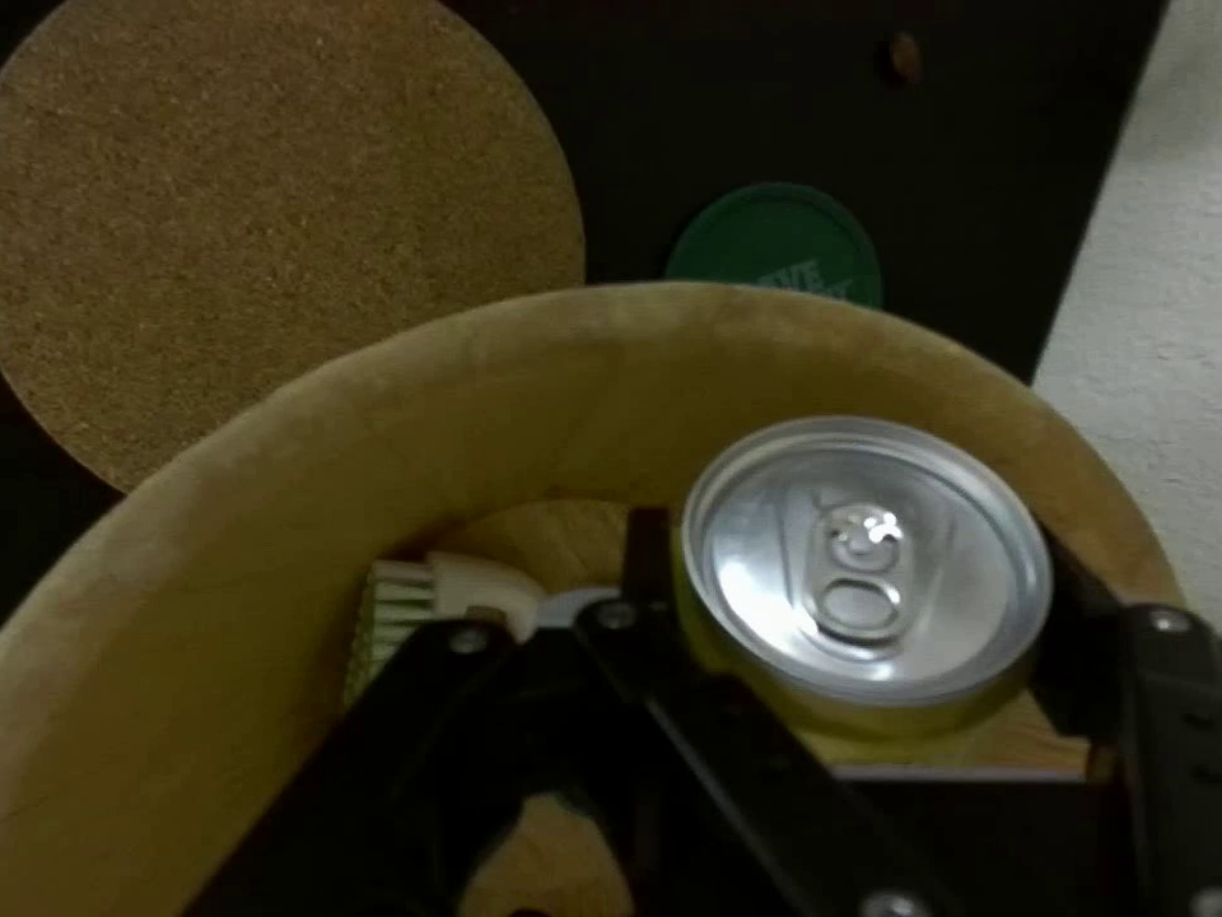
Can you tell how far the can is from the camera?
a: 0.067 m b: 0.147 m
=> b
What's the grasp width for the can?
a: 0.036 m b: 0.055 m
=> b
